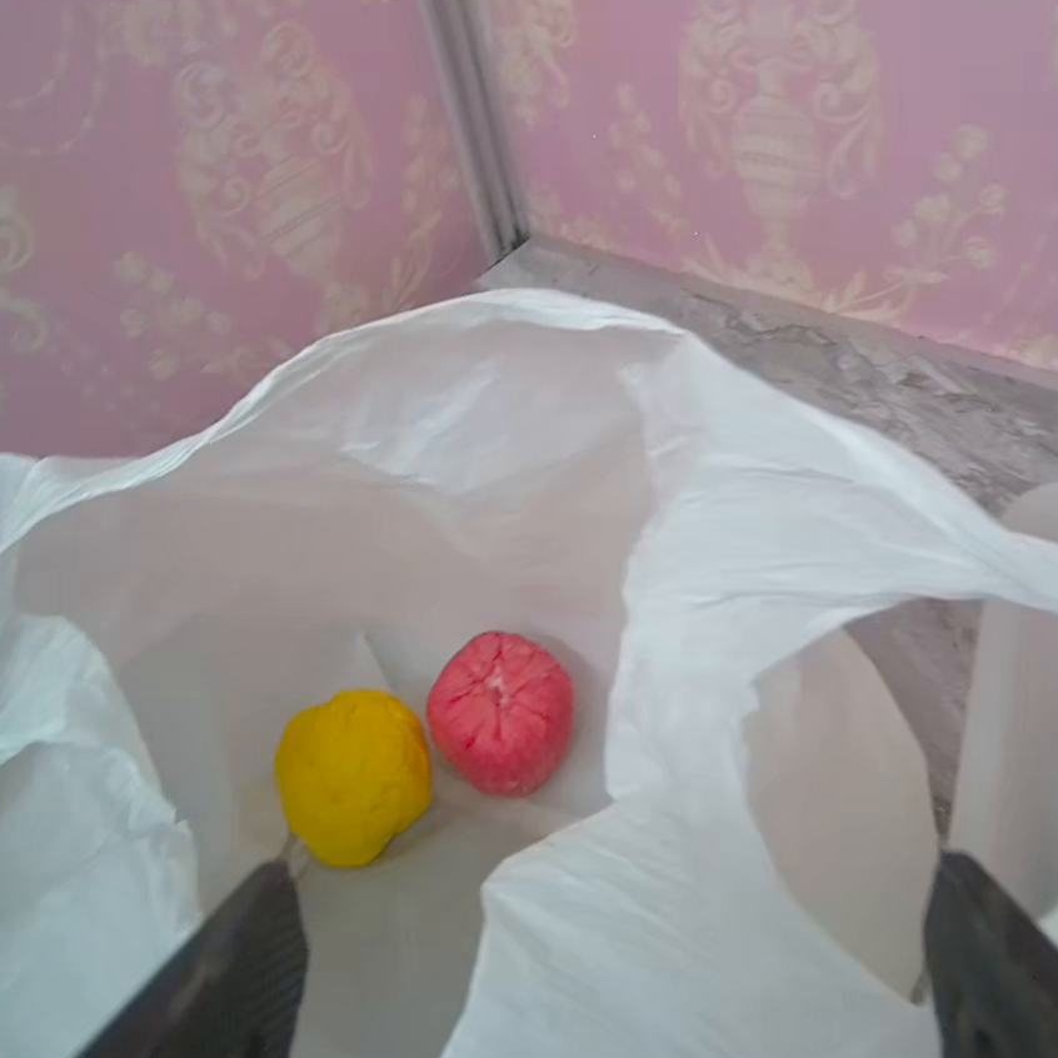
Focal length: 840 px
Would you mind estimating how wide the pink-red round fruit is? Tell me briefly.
That'd be about 2.7 inches.
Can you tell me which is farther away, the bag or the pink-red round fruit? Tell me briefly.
It's the pink-red round fruit.
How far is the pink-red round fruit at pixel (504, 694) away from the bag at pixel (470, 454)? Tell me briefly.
approx 5.4 inches
